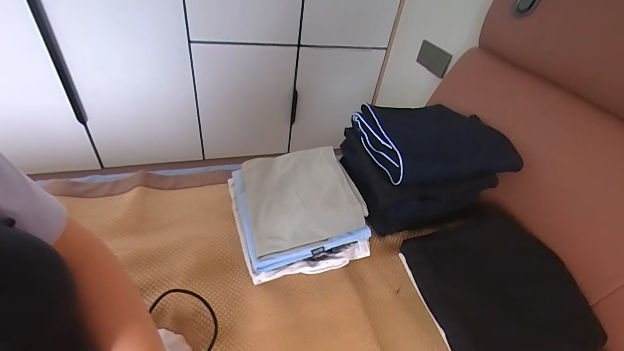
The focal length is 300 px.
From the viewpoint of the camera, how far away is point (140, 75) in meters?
1.221

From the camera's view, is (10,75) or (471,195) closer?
(471,195)

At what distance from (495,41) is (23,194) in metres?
0.845

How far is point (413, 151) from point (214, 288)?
0.453 m

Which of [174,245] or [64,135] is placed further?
[64,135]

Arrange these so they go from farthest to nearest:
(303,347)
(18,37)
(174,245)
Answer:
(18,37)
(174,245)
(303,347)

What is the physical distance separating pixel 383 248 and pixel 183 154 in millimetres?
1082

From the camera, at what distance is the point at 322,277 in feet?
1.814

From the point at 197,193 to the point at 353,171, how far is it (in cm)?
35.4

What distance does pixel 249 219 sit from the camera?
587 millimetres

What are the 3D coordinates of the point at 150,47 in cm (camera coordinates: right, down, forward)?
(-62.2, -49.1, 115.6)

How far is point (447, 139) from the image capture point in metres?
0.624

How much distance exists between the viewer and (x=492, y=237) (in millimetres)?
520

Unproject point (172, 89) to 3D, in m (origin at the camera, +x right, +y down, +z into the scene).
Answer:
(-0.577, -0.357, 1.247)

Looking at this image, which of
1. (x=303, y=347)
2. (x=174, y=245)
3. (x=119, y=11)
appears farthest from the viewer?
(x=119, y=11)

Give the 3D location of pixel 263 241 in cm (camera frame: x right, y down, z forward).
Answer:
(-8.6, 11.8, 53.7)

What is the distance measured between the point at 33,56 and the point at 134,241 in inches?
34.38

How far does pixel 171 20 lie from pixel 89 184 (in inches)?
28.49

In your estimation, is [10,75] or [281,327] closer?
[281,327]

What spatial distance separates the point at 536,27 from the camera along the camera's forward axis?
0.618 metres

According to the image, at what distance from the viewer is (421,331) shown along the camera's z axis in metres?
0.501

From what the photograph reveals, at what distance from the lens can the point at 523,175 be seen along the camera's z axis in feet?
1.997

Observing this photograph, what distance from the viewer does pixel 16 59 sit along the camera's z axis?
972mm
